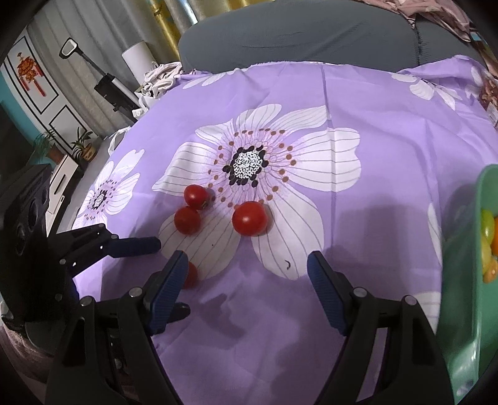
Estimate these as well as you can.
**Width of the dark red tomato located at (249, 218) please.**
3.2cm

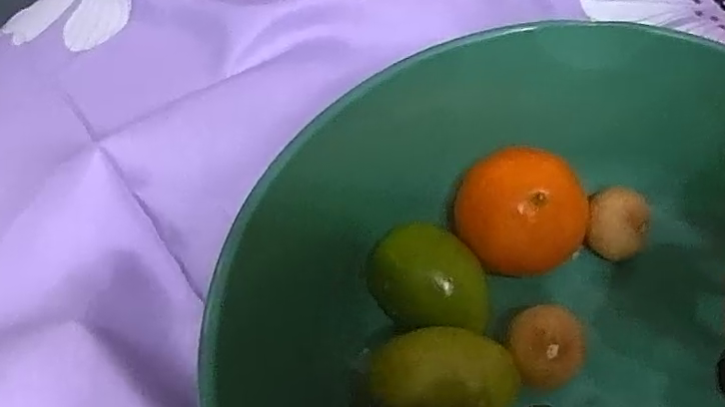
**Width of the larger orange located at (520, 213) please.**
4.3cm

